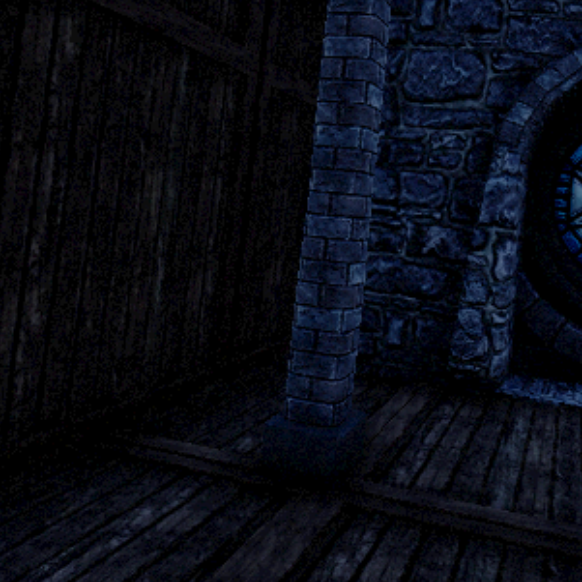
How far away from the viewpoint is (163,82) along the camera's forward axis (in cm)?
468

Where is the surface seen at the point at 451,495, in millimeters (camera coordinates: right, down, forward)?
(1085, 1316, 4220)

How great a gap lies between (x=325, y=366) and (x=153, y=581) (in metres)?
1.49

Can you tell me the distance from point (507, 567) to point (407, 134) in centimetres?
452

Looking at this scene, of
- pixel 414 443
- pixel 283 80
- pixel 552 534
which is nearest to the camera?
pixel 552 534

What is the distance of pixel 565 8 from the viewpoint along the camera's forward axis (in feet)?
18.8

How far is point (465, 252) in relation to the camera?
21.2 feet

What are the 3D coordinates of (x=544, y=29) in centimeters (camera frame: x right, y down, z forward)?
(267, -276, 585)

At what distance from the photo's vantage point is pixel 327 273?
4192 millimetres

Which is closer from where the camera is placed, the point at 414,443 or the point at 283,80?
the point at 414,443

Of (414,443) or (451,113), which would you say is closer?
(414,443)

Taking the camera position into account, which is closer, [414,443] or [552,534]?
[552,534]

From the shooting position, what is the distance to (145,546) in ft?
12.1

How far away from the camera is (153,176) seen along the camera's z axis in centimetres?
480

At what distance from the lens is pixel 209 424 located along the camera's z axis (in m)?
5.39

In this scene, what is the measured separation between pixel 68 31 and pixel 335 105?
1.66 m

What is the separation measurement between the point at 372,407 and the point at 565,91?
3.70 m

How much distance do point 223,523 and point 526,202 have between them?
5.05m

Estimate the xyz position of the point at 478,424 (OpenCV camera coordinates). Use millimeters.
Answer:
(1711, 1174, 5614)

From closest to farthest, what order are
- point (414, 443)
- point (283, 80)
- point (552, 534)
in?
point (552, 534), point (414, 443), point (283, 80)

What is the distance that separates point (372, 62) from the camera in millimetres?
3959

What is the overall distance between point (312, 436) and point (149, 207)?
203cm

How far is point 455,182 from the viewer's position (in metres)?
6.44
